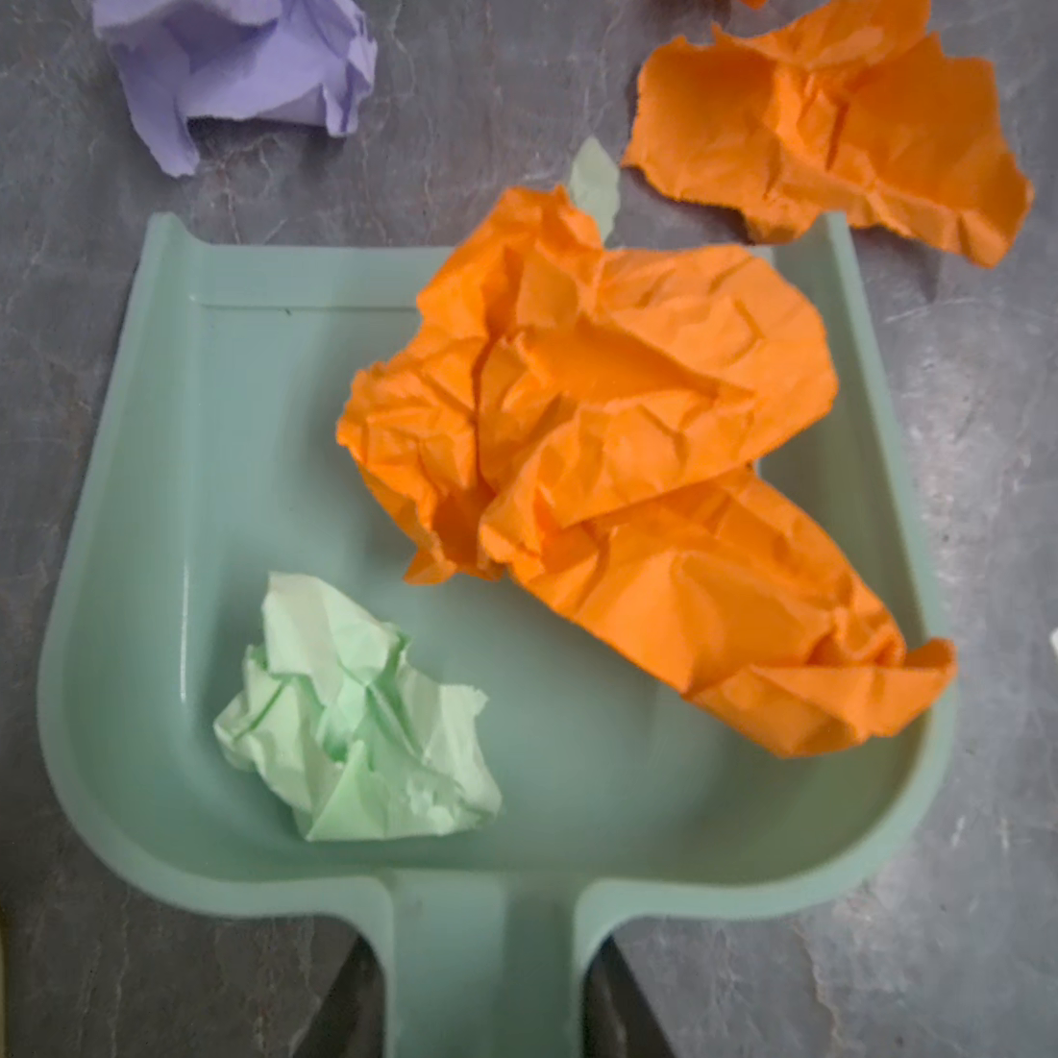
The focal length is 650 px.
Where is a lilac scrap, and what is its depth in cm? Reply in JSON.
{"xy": [208, 58], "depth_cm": 14.7}
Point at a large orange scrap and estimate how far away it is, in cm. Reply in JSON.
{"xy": [560, 434], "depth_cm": 10.1}
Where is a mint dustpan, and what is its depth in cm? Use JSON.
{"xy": [599, 782], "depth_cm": 12.4}
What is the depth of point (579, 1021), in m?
0.075
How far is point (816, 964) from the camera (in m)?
0.140
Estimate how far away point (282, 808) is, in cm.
12.4
